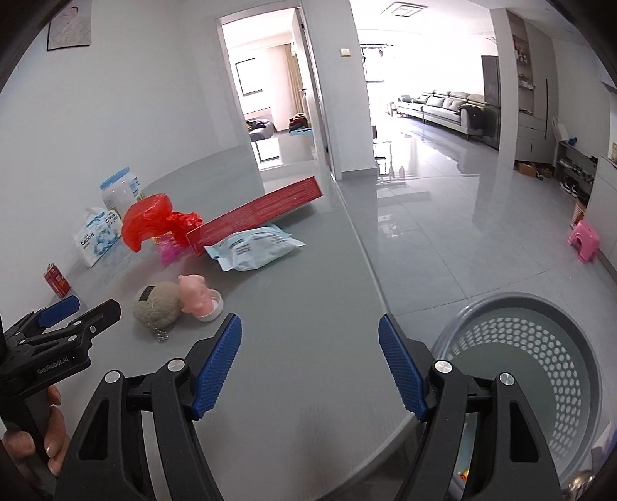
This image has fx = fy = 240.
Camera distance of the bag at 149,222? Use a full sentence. The camera sees the bag at 149,222 at a depth of 26.9 cm.
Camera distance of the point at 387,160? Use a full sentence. The camera sees the point at 387,160 at a depth of 263.7 cm.
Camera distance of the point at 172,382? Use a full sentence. The camera sees the point at 172,382 at a depth of 6.2 cm.
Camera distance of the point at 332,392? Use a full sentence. The camera sees the point at 332,392 at a depth of 16.9 cm.
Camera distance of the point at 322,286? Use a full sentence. The camera sees the point at 322,286 at a depth of 25.7 cm.
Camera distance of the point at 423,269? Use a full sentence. The camera sees the point at 423,269 at a depth of 124.2 cm.
